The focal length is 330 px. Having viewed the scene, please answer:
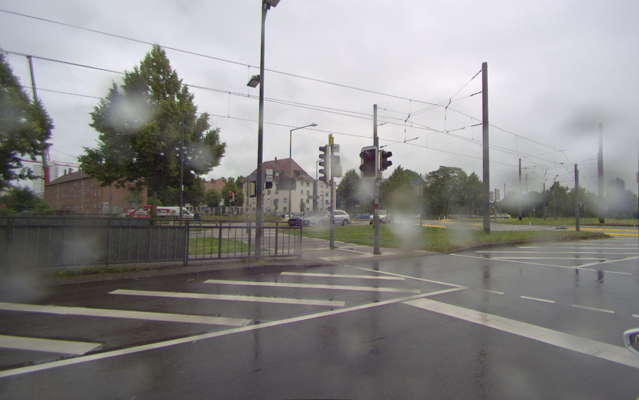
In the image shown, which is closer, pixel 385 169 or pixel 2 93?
pixel 385 169

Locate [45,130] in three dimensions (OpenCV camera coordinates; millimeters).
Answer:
(-21166, -5274, 25122)

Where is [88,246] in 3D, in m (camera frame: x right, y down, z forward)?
(-4.43, 0.80, 6.22)

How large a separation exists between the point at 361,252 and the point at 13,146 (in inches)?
1099

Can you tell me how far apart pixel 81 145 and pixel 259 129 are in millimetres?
24904

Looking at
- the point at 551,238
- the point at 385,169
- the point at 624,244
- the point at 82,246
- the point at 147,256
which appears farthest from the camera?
the point at 551,238

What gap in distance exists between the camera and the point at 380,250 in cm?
1044

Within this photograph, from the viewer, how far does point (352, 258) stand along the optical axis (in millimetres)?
8893

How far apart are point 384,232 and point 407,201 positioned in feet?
205

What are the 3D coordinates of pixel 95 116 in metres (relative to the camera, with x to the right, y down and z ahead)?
(-17.95, -6.56, 25.93)

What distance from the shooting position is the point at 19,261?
5.64 m

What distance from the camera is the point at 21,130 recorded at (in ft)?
76.5

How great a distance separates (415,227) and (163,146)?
20.9 meters

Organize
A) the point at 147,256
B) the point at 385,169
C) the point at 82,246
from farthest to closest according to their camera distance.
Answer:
the point at 385,169, the point at 147,256, the point at 82,246

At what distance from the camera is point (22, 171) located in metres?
24.3

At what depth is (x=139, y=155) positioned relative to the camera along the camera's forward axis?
27263 mm

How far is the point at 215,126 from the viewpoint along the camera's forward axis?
30541mm

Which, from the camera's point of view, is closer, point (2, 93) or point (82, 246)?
point (82, 246)

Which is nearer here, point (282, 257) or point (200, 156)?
point (282, 257)

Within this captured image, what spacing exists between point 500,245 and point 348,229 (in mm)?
9799

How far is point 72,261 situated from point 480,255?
32.4 ft

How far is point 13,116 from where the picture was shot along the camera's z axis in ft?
73.4

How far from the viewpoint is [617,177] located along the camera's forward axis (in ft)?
238
